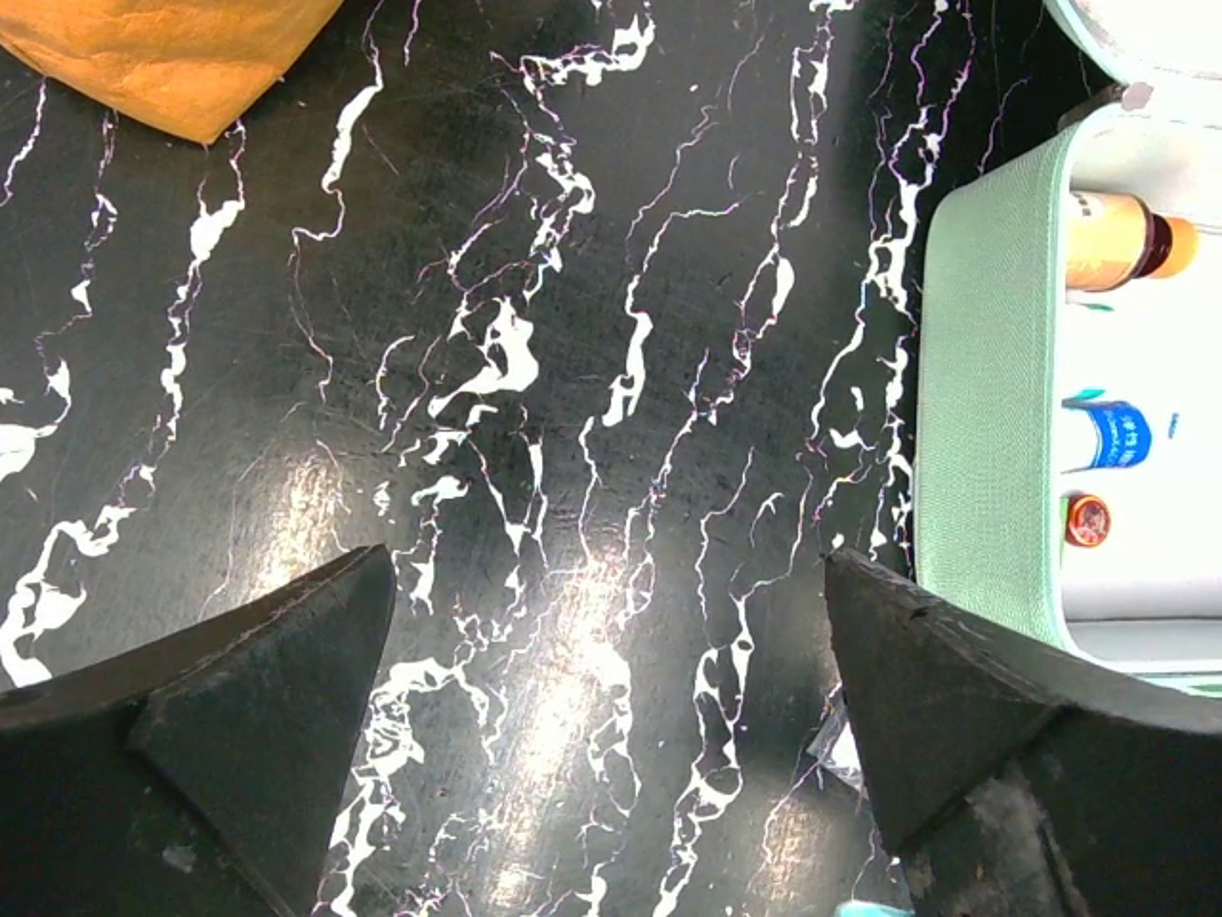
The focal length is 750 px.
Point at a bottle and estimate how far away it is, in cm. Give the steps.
Position in the image: (1121, 243)
Endpoints: (1132, 195), (1132, 277)
Size in the image = 277 - 195 = 82 px
Actual size ≈ 3.6 cm
Depth = focal length · actual size / size in the image = 750 · 3.6 / 82 = 32.9 cm
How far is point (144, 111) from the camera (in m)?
0.27
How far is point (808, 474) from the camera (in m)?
0.34
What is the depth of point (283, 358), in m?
0.30
